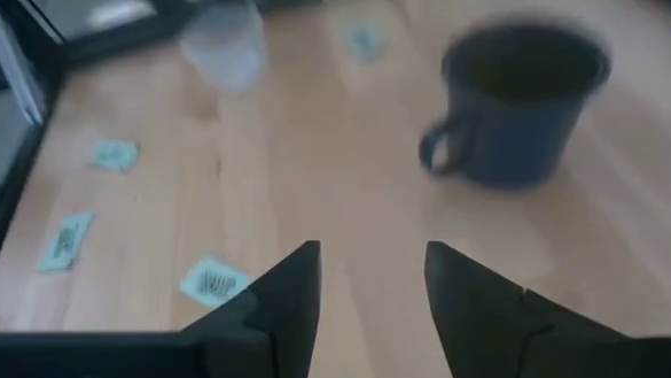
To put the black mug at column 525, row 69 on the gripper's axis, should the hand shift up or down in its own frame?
up
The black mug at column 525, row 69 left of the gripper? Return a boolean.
false
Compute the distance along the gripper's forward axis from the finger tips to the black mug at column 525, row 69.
about 213 mm
